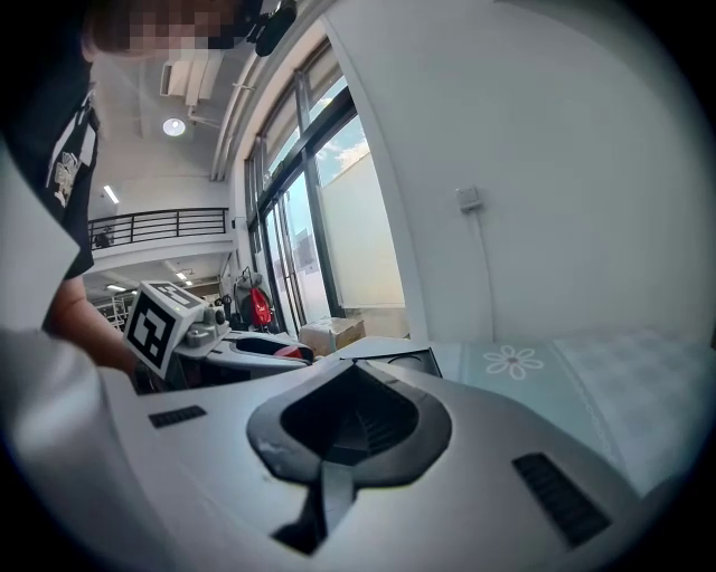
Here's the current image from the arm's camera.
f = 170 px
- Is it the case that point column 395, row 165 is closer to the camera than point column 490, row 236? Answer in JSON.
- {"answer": false}
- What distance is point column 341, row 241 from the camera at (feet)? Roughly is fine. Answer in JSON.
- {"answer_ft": 5}
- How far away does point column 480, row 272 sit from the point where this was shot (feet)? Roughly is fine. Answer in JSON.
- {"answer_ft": 2}
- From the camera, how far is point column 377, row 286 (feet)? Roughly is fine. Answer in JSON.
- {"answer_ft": 4}
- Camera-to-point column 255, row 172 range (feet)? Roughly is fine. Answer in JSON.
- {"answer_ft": 10}
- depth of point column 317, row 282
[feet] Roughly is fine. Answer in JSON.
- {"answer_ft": 6}
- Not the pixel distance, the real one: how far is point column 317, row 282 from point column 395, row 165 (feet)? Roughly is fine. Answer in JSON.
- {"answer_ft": 5}
